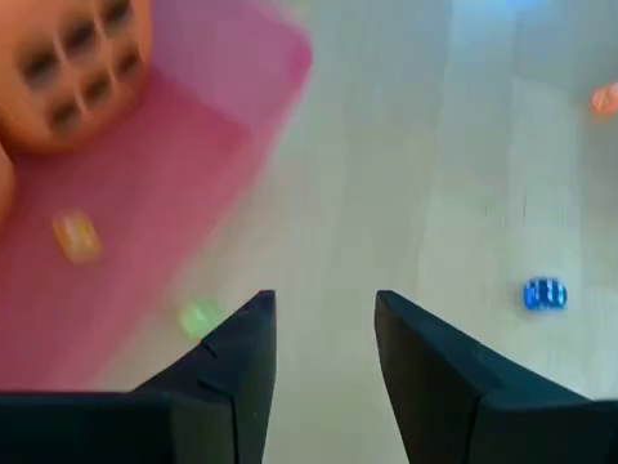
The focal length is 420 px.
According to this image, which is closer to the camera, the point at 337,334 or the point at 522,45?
the point at 337,334

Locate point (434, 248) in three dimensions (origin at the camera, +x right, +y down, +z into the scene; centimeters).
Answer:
(7.6, 1.0, 25.8)

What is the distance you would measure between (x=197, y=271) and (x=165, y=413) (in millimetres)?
189

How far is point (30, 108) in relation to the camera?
0.532 ft

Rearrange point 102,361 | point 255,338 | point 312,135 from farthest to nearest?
1. point 312,135
2. point 102,361
3. point 255,338

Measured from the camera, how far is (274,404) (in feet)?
0.662

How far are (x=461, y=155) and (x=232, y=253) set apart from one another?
171 millimetres

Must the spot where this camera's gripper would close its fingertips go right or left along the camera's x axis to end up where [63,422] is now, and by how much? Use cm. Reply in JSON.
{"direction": "left", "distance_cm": 2.5}

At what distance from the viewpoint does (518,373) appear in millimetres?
66

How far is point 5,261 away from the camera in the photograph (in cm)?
19.4

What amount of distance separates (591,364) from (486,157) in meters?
0.142

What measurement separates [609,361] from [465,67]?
0.719ft

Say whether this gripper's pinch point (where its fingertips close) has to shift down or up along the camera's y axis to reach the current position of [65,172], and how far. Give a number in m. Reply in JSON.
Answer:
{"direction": "up", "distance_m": 0.052}

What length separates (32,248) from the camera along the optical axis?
0.652 ft

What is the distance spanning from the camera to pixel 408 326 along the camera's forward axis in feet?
0.276

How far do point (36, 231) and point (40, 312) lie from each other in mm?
42

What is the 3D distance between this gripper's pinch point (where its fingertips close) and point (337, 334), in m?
0.120

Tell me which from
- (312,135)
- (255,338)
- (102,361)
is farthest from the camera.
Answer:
(312,135)

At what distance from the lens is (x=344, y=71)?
29.2cm

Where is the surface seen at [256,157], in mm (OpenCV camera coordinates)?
(-32, -45, 251)

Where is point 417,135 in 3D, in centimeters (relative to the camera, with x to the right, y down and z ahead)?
(7.3, -6.5, 28.7)

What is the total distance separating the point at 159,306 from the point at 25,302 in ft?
0.205

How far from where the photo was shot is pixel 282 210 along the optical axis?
24.3 centimetres

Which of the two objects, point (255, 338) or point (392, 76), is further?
point (392, 76)

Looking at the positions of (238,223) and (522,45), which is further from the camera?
(522,45)

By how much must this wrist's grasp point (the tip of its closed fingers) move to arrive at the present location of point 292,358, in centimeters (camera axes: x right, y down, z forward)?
(-1.2, 4.5, 10.3)

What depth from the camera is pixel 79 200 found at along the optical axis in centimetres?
21.2
